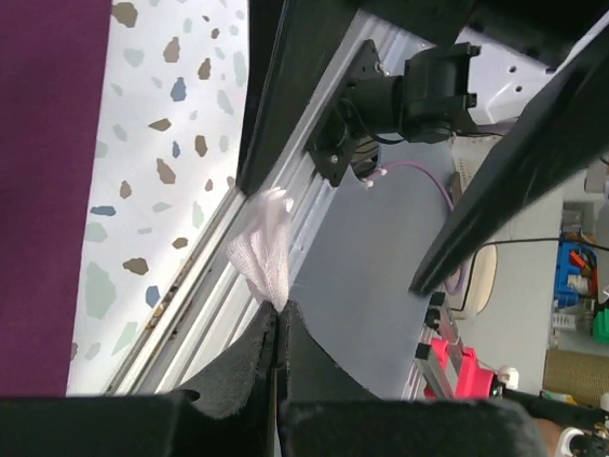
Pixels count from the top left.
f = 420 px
Operator: Tell me whether point (491, 218) is closer to the camera than point (344, 11).
1) No
2) Yes
Robot: 2
Operator: Please tell me the depth of point (443, 37) as seen from the camera.
1) 14.1 centimetres
2) 23.1 centimetres
Robot: 1
Operator: Point (165, 339) is how far from the camera?
1) 259.4 centimetres
2) 126.8 centimetres
3) 30.3 centimetres
4) 62.0 centimetres
Robot: 3
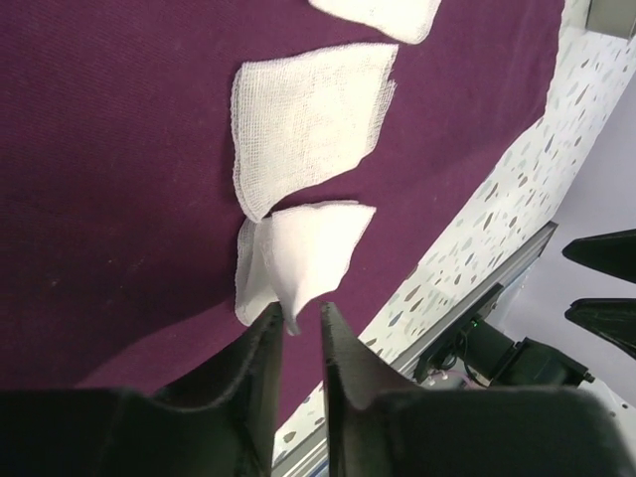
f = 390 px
Operator: Tell me whether point (599, 55) is closer to the camera than point (49, 363).
1) No
2) Yes
Robot: 1
Operator: Please tell me the depth of point (208, 134) as seen from the camera.
1) 21.2 centimetres
2) 11.0 centimetres
3) 5.7 centimetres
4) 3.0 centimetres
Robot: 2
Operator: Point (143, 424) is how far from the camera?
1) 3.4 centimetres
2) 6.3 centimetres
Robot: 1
